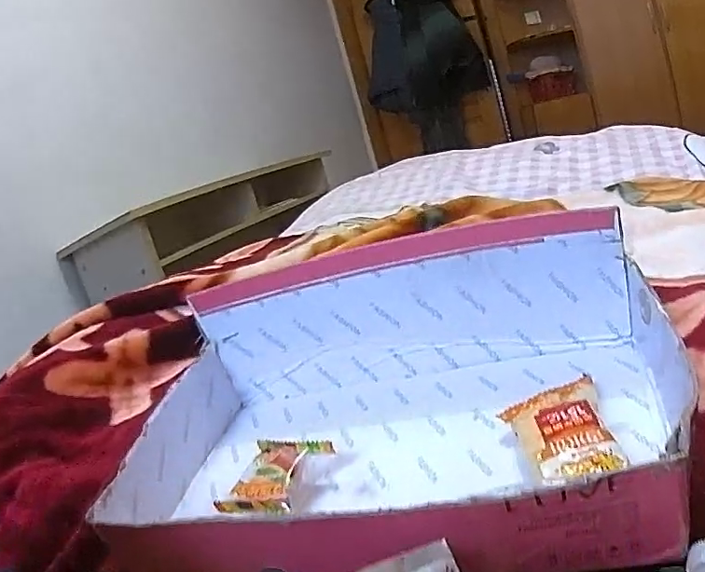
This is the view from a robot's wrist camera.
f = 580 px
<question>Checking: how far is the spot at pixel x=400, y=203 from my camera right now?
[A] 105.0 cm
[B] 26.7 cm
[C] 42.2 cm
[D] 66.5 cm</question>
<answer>A</answer>
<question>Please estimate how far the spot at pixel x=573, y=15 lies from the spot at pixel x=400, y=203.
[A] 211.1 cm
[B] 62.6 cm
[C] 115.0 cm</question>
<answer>A</answer>
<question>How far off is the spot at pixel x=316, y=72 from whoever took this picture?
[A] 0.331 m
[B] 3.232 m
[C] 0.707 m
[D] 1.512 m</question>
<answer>B</answer>
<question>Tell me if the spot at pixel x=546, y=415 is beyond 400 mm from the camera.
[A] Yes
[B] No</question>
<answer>B</answer>
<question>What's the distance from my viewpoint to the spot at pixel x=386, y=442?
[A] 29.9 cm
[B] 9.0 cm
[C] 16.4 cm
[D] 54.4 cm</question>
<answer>A</answer>
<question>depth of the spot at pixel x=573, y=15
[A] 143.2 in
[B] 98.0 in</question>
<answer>B</answer>
